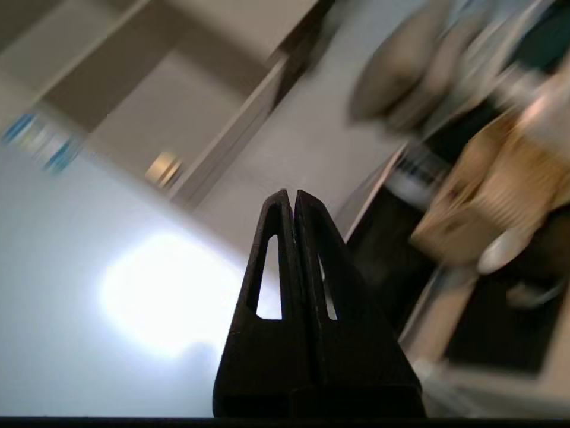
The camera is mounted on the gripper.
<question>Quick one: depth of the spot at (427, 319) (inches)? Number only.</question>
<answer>40.3</answer>
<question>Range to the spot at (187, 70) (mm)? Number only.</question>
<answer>1493</answer>
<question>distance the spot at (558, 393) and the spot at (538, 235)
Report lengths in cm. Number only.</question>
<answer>36.1</answer>
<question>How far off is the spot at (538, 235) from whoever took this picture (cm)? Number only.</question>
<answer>83.0</answer>
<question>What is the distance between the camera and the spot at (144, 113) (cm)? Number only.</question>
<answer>141.7</answer>
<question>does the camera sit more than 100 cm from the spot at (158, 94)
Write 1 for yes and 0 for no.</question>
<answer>1</answer>
